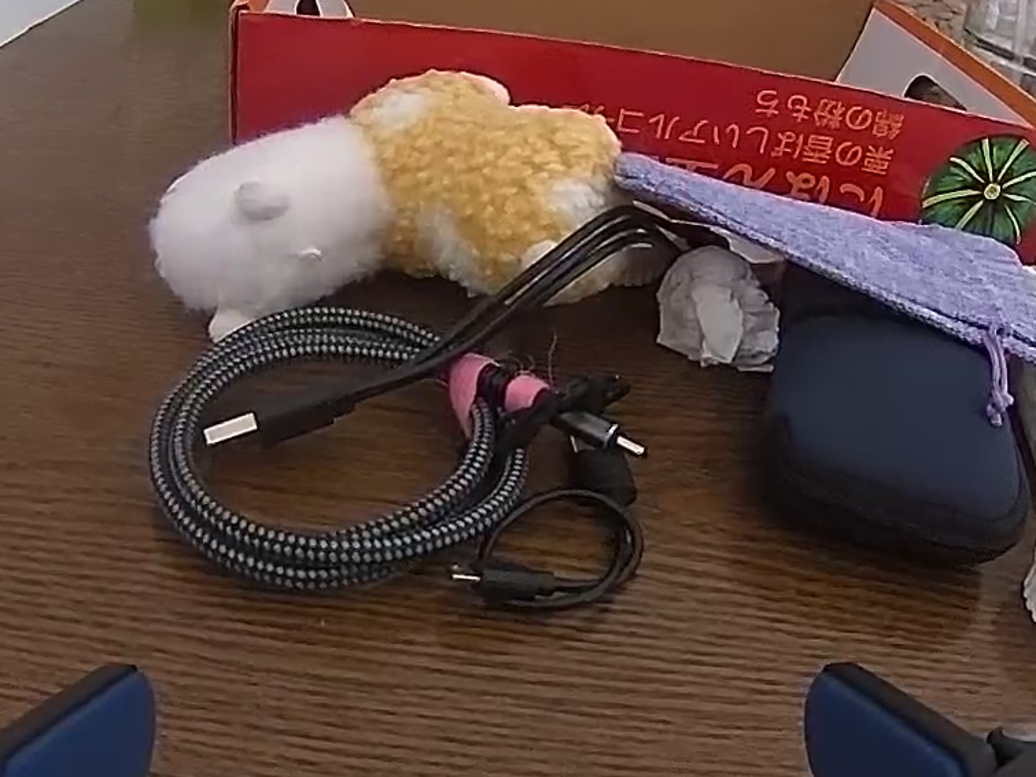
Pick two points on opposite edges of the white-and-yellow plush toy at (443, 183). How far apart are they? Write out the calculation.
Actual span ≈ 12.7 cm
Edges: (151, 234), (617, 154)
Span in the image = √((617 − 151)² + (234 − 154)²) = 473 px
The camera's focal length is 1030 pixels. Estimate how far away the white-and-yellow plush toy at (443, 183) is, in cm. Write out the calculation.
Distance from the camera = focal length × actual span ÷ span in the image = 1030 × 12.7 ÷ 473 = 27.7 cm
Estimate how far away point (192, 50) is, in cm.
50.6
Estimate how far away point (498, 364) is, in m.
0.248
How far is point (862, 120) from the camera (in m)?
0.338
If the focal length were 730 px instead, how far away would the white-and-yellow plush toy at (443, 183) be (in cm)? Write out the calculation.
Distance from the camera = focal length × actual span ÷ span in the image = 730 × 12.7 ÷ 473 = 19.6 cm
